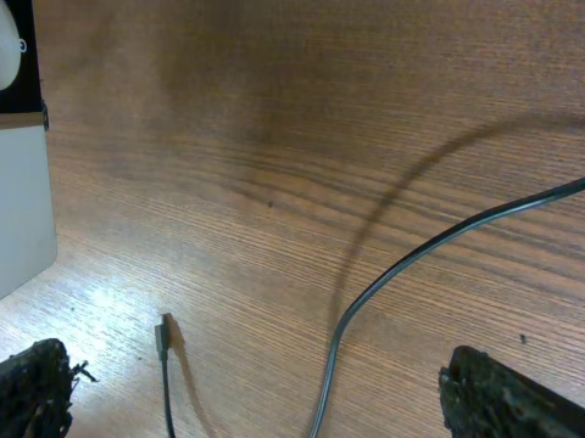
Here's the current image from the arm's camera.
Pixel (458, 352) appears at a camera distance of 95 millimetres.
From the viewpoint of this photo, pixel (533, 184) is 200 millimetres away.
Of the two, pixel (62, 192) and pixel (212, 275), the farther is pixel (62, 192).
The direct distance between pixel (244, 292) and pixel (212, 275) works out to 27 millimetres.
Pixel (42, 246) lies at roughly 201 millimetres from the camera.
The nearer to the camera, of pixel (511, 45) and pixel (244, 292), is pixel (511, 45).
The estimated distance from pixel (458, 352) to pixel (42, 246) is 203 millimetres.
